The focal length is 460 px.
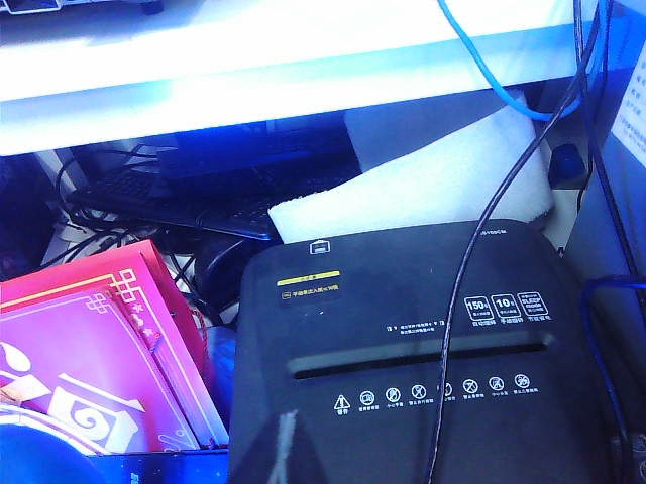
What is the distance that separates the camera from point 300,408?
375 millimetres

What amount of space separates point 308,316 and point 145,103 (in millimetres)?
249

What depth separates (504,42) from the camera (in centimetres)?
41.4

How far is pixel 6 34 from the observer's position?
0.368m

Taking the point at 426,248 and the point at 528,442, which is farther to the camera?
the point at 426,248

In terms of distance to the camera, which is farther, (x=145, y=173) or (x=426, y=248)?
(x=145, y=173)

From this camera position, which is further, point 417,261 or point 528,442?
point 417,261

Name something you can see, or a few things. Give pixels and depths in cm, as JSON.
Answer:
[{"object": "shredder", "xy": [404, 352], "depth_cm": 40.4}]

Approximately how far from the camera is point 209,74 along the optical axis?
1.351 ft

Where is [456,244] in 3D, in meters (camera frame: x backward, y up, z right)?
(-0.489, -0.004, 0.136)

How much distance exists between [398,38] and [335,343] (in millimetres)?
275

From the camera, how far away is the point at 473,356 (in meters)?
0.395

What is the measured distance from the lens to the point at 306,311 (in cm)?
44.1

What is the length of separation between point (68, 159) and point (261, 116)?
53.7 centimetres

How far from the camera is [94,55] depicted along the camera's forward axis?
0.373 metres

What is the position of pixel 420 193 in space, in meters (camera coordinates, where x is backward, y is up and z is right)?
(-0.535, 0.055, 0.107)

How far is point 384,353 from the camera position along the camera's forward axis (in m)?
0.405

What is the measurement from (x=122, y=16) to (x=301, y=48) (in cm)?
15.0
